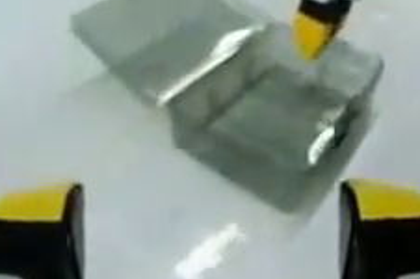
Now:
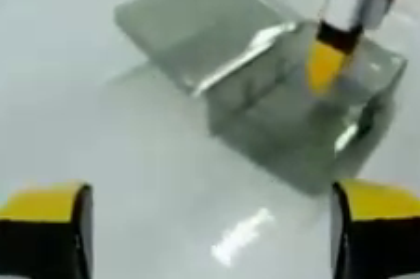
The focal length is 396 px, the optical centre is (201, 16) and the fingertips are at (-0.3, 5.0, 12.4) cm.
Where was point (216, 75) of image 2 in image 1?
[180, 84]
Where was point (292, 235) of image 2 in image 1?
[267, 250]
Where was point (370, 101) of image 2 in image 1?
[346, 106]
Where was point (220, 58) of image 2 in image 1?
[183, 66]
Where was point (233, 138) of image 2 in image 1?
[200, 151]
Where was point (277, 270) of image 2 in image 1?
out of view
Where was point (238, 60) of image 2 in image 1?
[203, 68]
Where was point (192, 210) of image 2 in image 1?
[163, 225]
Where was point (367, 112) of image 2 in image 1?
[342, 119]
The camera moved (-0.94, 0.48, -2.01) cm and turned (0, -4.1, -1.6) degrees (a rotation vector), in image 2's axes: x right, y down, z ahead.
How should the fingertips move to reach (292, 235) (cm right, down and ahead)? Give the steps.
In image 1: (267, 250)
Lens distortion: too large to triangulate
Depth by eye ≈ 23.9 cm
Right of the camera ≈ 6.3 cm
Down from the camera ≈ 15.2 cm
From the fingertips = (right, down, depth) - fingertips = (6.3, 15.2, 23.9) - (-0.3, 5.0, 12.4) = (6.6, 10.2, 11.5) cm
Between the fingers? no
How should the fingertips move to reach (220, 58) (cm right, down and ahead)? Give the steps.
In image 1: (183, 66)
Lens distortion: small
Without the rotation = (183, 66) rotated by (0, 4.1, 1.6) degrees = (210, 66)
Parallax in x = 210 - 220 = -10 px
Pixels from centre = 210 - 201 = 9 px
Depth = (focal length × move right - pixels from centre × move ahead) / parallax = (396 × (-0.94) - 9 × (-2.01)) / (-10) = (-372.24 - (-18.09)) / (-10) = -354.15 / (-10) = 35.4 cm
Right of the camera = (x - centre x) × depth / focal length = (220 - 201) × 35.4 / 396 = 1.7 cm
Down from the camera = (y - centre y) × depth / focal length = (58 - 16) × 35.4 / 396 = 3.8 cm
From the fingertips = (right, down, depth) - fingertips = (1.7, 3.8, 35.4) - (-0.3, 5.0, 12.4) = (2.0, -1.2, 23.0) cm
Between the fingers? no
